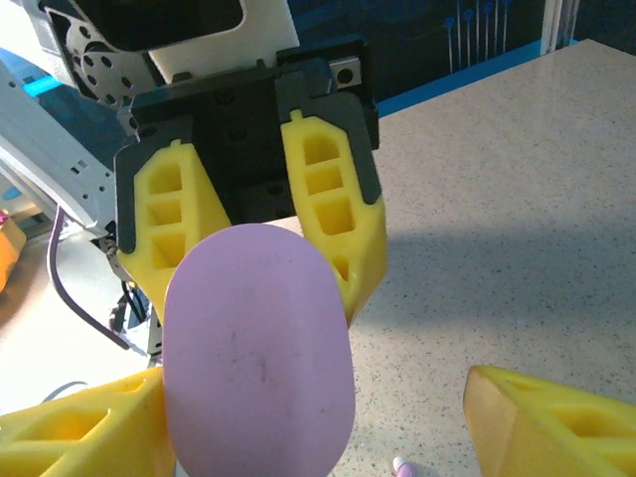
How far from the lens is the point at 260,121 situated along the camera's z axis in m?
0.14

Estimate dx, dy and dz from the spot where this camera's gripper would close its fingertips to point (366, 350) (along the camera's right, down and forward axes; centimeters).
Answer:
(4.7, 7.8, 31.4)

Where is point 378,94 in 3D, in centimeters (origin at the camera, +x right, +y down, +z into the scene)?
(11.6, -29.1, 76.5)

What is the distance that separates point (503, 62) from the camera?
0.76m

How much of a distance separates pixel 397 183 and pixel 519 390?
0.52 m

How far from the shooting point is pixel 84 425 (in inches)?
2.83

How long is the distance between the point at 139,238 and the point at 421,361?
1.086 feet

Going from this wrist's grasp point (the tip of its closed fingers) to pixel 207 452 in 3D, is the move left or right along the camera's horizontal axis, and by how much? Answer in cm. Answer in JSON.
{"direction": "left", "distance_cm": 2.5}

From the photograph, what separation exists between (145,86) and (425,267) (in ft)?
1.14

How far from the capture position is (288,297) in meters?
0.09

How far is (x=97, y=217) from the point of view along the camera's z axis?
0.40 metres

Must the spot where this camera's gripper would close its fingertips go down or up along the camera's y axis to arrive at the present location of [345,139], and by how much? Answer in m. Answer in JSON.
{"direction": "up", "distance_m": 0.065}

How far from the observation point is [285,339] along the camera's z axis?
0.09m

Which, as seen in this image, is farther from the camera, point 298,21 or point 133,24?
point 298,21

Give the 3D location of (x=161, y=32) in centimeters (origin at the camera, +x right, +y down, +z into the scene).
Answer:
(-4.4, -5.9, 10.8)

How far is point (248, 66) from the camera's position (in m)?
0.14

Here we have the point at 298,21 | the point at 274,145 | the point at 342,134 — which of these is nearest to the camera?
the point at 342,134

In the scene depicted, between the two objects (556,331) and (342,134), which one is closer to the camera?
(342,134)

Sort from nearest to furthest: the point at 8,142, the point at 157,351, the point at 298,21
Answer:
1. the point at 8,142
2. the point at 157,351
3. the point at 298,21

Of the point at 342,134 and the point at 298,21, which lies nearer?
the point at 342,134

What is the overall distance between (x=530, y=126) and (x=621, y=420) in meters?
0.61

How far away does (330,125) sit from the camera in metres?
0.12

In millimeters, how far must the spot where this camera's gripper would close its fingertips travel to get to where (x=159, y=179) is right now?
81

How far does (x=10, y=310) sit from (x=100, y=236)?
361 mm

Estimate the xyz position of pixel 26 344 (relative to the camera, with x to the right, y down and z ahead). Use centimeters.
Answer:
(-42.7, 14.8, 56.1)

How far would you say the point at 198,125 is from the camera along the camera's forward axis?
0.14 meters

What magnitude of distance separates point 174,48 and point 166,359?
0.354 feet
